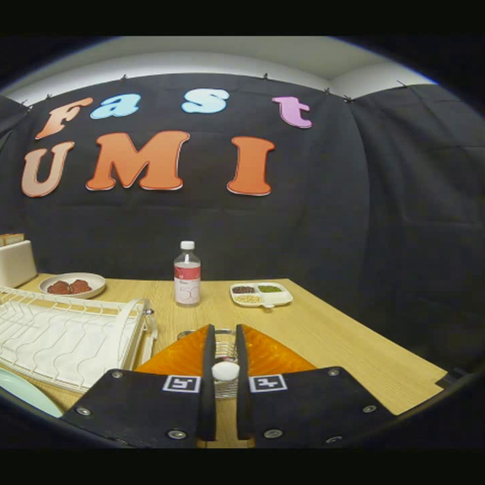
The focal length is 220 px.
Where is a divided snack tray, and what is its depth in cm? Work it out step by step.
Position in the image: (261, 294)
Edge pixels: (230, 295), (292, 295)
Apparent size = 292 − 230 = 62 px
Actual size ≈ 16.5 cm
Depth = focal length × actual size ÷ apparent size = 220 × 16.5 ÷ 62 = 58.5 cm
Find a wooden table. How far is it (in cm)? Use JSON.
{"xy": [320, 330], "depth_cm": 40.1}
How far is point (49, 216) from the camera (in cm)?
65.5
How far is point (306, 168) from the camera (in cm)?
74.7
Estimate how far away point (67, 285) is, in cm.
52.7
